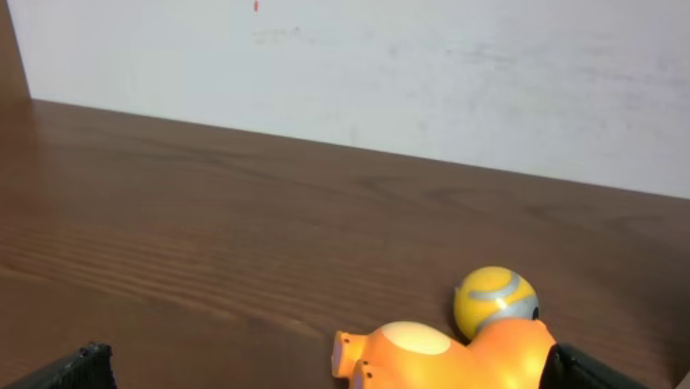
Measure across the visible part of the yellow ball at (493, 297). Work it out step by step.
True size ≈ 5.3 cm
Edge pixels: (455, 310), (530, 286)
Apparent size = sqrt((530 - 455)^2 + (310 - 286)^2) = 79 px
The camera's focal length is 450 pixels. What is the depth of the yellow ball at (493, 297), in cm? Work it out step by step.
Distance = focal length * true size / apparent size = 450 * 5.3 / 79 = 30.2 cm
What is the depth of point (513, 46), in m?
0.514
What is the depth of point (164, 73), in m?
0.600
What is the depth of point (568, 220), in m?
0.506
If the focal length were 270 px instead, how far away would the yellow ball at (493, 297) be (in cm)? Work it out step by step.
Distance = focal length * true size / apparent size = 270 * 5.3 / 79 = 18.1 cm
